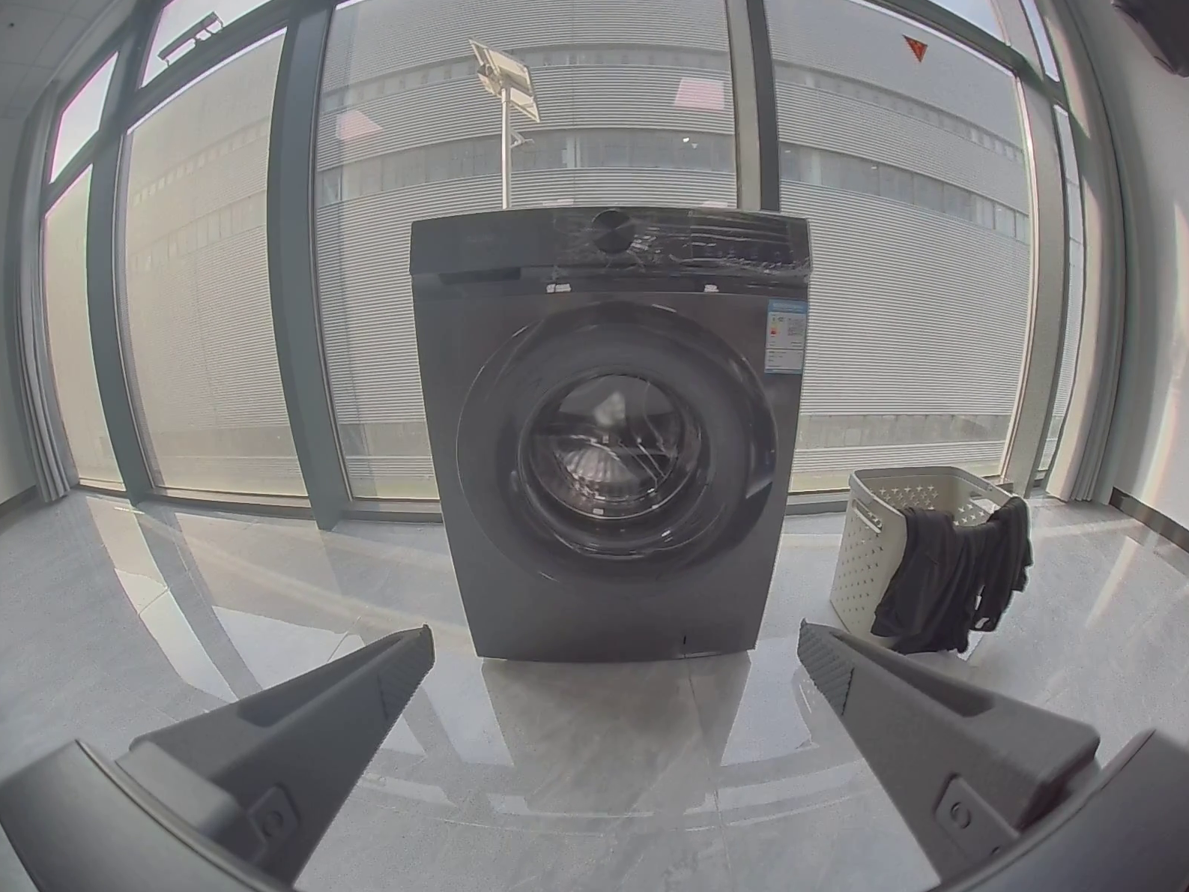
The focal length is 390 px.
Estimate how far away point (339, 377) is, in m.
1.205
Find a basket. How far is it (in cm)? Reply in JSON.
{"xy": [874, 534], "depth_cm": 67.9}
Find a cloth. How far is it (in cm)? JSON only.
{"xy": [954, 582], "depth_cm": 57.5}
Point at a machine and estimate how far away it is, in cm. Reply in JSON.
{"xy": [610, 362], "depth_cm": 54.8}
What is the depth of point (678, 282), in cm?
50.6
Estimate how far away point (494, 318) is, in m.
0.523
